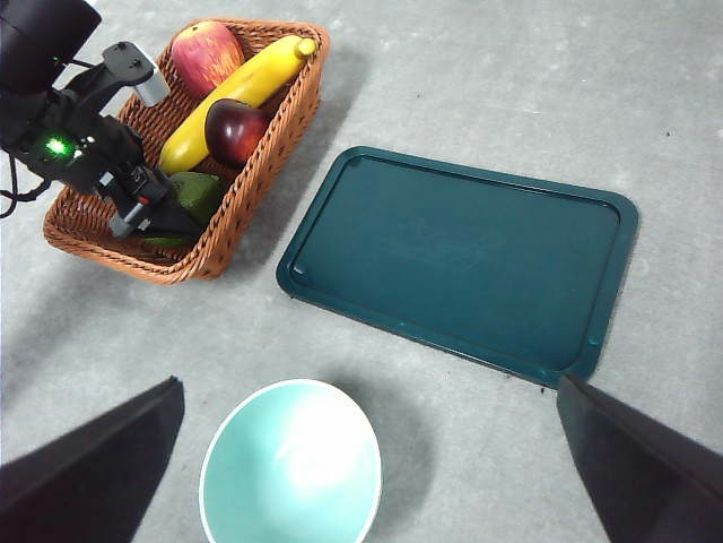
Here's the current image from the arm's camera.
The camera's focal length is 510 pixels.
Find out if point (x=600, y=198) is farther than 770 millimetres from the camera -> No
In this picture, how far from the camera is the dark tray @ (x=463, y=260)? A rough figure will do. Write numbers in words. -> Four hundred twelve millimetres
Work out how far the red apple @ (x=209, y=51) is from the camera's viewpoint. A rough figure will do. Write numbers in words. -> Five hundred twelve millimetres
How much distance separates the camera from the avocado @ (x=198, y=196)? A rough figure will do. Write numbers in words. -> Four hundred forty-nine millimetres
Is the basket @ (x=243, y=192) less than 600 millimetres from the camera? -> Yes
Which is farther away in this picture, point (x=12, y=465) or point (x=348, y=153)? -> Point (x=348, y=153)
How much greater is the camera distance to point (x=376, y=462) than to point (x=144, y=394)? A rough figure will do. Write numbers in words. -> Two hundred five millimetres
